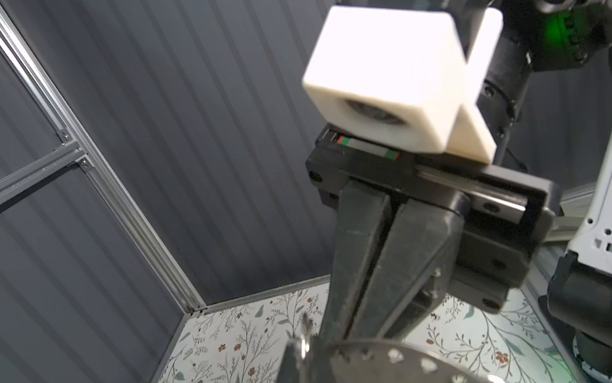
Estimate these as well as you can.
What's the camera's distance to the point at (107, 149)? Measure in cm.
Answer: Approximately 70.3 cm
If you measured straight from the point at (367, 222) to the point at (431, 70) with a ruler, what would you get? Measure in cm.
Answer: Approximately 7.4 cm
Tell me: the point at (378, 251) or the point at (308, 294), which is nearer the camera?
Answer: The point at (378, 251)
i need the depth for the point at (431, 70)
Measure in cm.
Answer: Approximately 6.6 cm
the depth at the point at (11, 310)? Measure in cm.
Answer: Approximately 51.9 cm
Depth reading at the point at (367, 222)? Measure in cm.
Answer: Approximately 13.2 cm
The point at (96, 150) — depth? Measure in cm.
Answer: Approximately 69.6 cm
